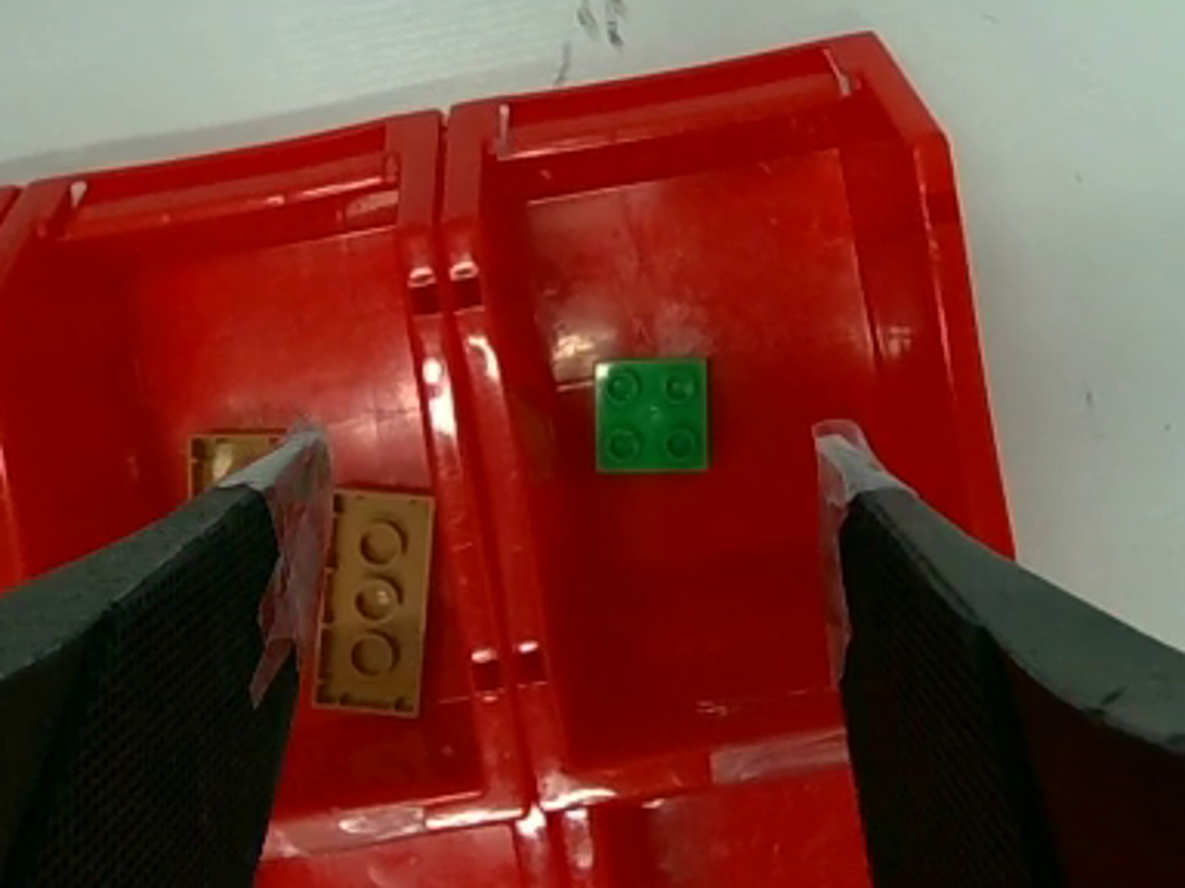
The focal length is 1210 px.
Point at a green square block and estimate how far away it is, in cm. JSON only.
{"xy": [652, 405], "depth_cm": 34.0}
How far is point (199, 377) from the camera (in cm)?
36.1
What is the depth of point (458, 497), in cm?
28.4
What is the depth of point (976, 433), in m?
0.28
